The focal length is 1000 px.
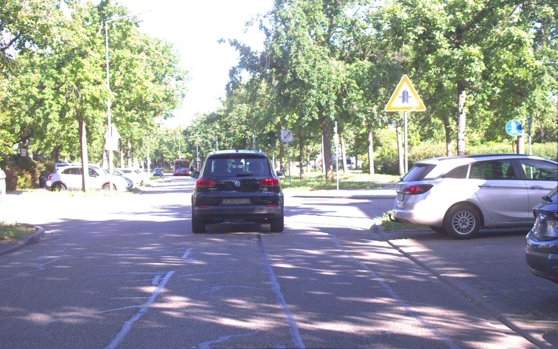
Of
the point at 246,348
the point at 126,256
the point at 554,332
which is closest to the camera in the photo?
the point at 246,348

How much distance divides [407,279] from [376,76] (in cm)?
3467

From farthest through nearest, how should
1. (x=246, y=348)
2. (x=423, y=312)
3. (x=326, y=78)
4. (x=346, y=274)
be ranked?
1. (x=326, y=78)
2. (x=346, y=274)
3. (x=423, y=312)
4. (x=246, y=348)

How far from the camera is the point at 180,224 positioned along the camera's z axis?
75.5 ft

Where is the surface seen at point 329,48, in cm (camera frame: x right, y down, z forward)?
(251, -587, 4807)

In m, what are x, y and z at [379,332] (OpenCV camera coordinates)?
(0.91, 1.42, 8.83)

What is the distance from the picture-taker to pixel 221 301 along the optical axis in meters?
10.7

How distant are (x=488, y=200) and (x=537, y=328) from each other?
876 cm

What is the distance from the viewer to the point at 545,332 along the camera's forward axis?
336 inches

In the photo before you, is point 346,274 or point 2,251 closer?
point 346,274

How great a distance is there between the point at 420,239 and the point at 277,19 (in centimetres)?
3129

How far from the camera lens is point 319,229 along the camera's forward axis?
20.9m

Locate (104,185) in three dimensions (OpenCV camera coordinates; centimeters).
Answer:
(-900, 73, 5183)

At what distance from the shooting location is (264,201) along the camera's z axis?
742 inches

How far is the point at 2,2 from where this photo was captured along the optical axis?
20.5 metres

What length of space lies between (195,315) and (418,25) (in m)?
11.4

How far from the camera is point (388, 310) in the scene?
10018 mm

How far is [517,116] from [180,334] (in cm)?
3342

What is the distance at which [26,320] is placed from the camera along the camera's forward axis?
986 centimetres

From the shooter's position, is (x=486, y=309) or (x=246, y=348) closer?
(x=246, y=348)

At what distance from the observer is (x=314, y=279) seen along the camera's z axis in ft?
41.3

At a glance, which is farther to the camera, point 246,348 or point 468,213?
point 468,213

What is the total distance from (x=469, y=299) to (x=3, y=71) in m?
15.0
